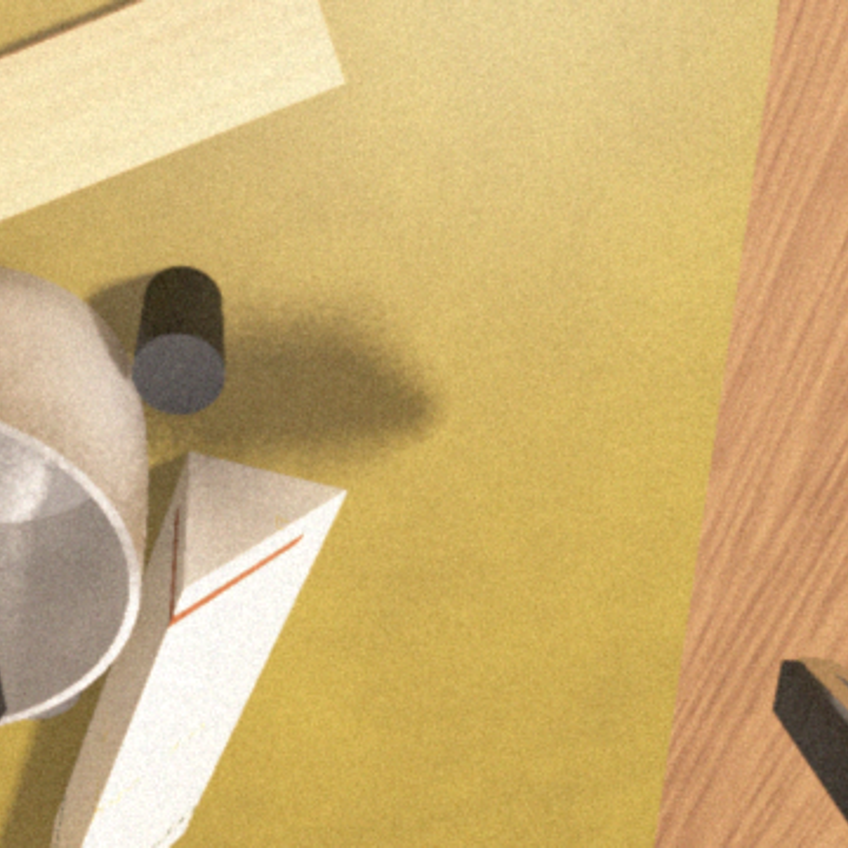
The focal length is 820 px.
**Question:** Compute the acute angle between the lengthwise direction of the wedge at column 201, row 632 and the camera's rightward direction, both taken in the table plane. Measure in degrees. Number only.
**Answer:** 65

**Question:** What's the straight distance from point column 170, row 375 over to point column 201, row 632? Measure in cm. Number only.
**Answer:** 5.6

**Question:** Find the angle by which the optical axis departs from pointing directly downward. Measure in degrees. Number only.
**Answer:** 34

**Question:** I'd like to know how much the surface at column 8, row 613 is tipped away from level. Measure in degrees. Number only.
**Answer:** 87

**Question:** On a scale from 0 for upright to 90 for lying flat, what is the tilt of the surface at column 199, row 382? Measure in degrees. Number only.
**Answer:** 90

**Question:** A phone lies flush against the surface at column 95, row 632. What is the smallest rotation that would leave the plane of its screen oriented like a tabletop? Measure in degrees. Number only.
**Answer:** 90

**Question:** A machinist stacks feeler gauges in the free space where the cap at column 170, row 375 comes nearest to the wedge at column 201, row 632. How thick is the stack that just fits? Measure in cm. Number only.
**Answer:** 2.8

